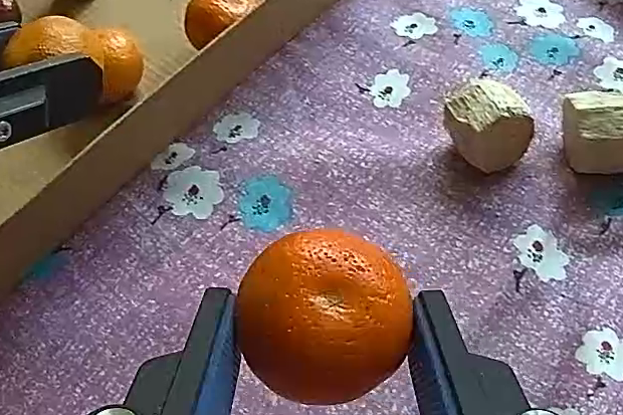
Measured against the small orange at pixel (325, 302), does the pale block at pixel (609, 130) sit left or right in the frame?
Right.
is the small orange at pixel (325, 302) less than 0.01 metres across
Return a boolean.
False
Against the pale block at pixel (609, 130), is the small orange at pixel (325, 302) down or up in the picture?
Down.
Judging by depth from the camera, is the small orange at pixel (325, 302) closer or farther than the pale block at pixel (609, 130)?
Closer.
